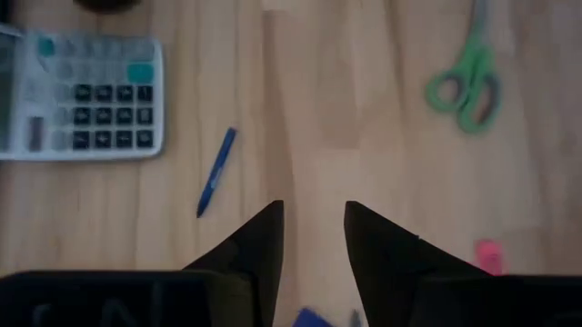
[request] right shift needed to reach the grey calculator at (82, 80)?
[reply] no
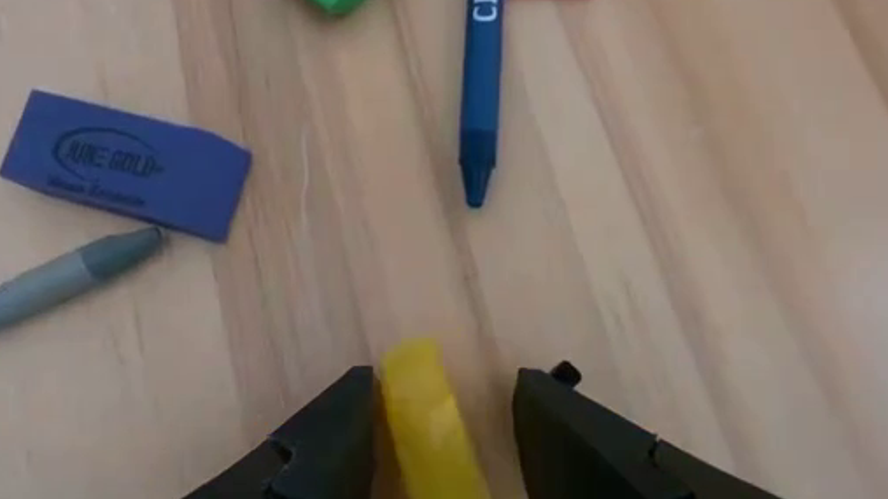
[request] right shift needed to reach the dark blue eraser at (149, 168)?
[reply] no
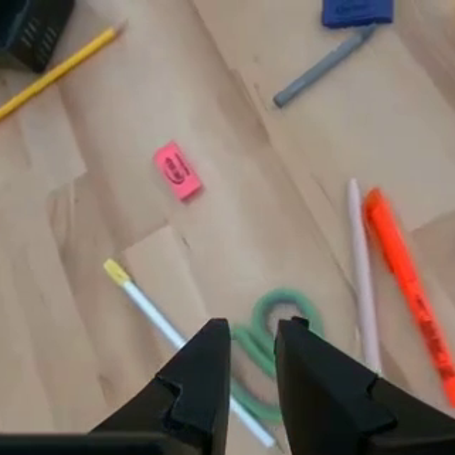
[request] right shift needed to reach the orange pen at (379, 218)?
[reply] yes
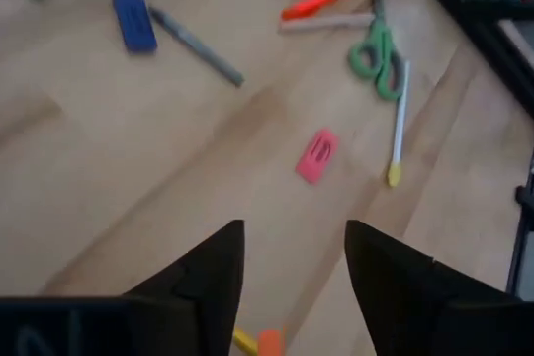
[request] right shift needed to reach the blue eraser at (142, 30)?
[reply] no
